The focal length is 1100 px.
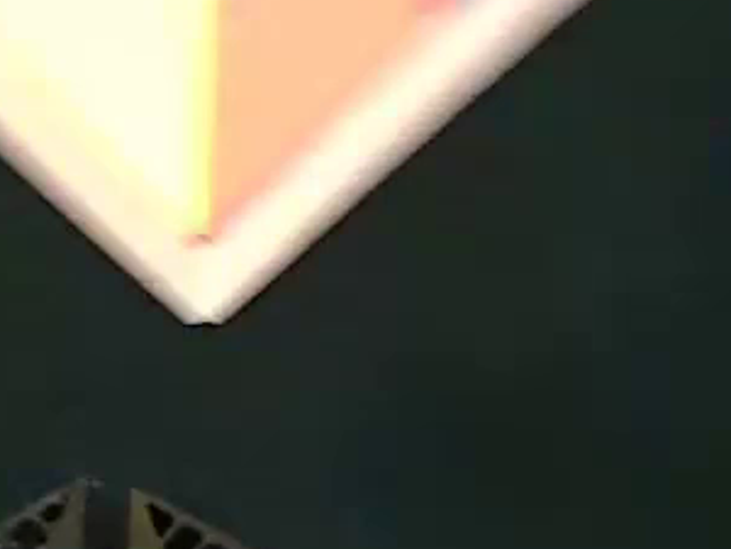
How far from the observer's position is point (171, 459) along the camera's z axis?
0.677ft

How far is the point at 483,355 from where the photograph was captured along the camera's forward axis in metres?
0.212

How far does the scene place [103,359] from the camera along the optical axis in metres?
0.198

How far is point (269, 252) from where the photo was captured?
19.8 cm

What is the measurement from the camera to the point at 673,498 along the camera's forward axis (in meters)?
0.228

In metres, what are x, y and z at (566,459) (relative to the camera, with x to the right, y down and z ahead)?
(0.039, 0.036, 0.222)

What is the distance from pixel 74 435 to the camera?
0.660 ft

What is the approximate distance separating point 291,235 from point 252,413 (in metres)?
0.035

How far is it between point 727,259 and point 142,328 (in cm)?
10.6

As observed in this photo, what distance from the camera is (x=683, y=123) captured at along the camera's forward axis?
7.99 inches

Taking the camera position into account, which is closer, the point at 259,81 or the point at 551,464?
the point at 259,81

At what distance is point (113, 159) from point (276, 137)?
28 millimetres

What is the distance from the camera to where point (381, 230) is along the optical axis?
20.0 cm

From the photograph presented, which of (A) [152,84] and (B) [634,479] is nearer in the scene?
(A) [152,84]

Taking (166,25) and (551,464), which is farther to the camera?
(551,464)

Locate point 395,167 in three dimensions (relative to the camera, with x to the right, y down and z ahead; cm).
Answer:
(0.5, -1.8, 19.7)

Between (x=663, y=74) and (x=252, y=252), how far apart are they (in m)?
0.074

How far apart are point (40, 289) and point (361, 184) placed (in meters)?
0.060

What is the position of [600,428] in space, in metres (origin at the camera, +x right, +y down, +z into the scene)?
(0.045, 0.030, 0.221)

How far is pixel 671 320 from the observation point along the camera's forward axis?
0.708ft
